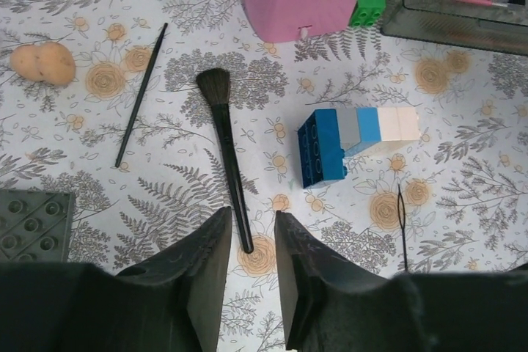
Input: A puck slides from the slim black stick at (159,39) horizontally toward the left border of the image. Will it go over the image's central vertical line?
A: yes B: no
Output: B
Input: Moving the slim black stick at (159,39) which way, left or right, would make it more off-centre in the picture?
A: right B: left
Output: B
